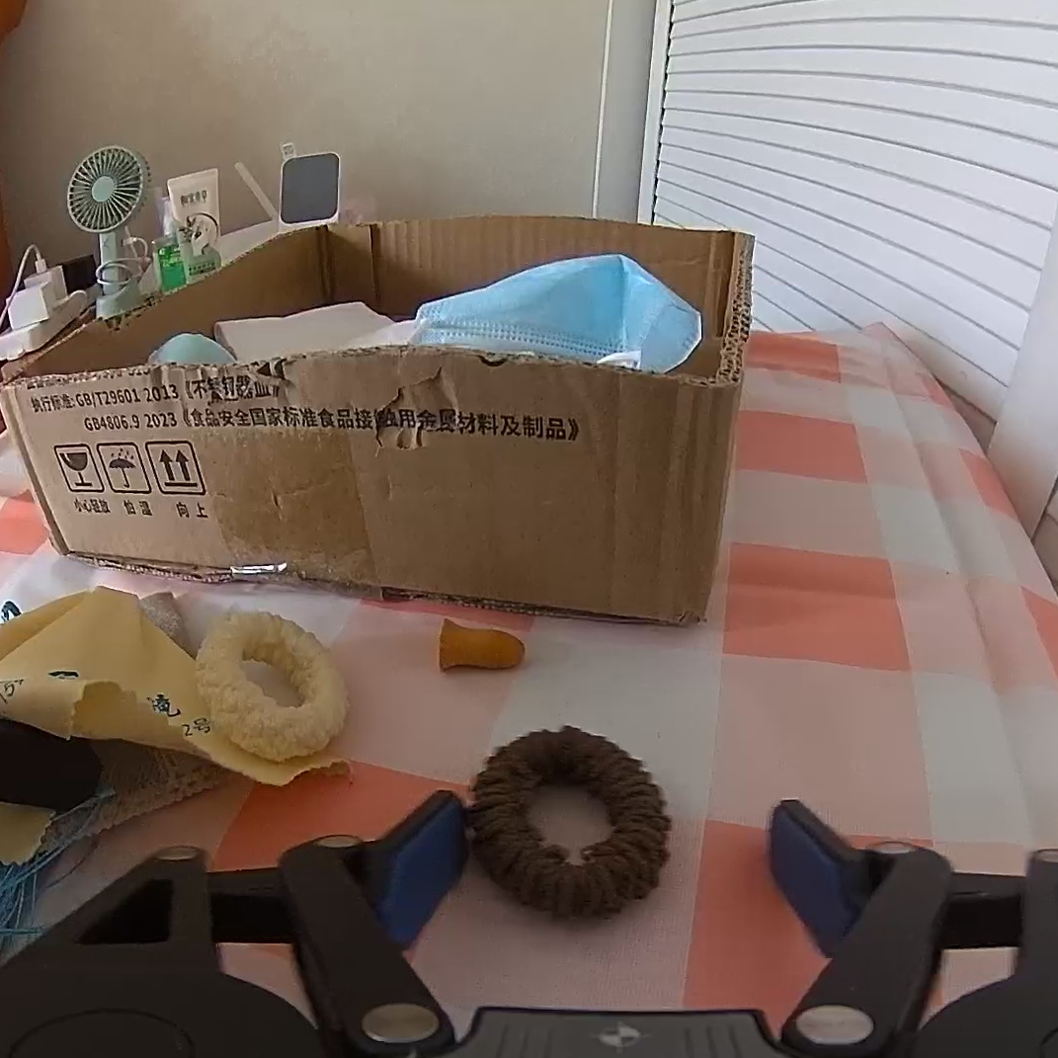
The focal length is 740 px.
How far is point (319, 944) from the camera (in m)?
0.067
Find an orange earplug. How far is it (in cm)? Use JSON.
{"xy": [465, 646], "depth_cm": 19.8}
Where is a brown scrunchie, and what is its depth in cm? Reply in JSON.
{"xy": [619, 869], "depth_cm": 14.6}
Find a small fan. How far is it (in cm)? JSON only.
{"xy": [109, 187], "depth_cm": 53.9}
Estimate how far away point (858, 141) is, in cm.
44.0
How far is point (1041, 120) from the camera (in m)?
0.279
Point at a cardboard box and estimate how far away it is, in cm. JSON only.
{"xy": [526, 481], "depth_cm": 18.3}
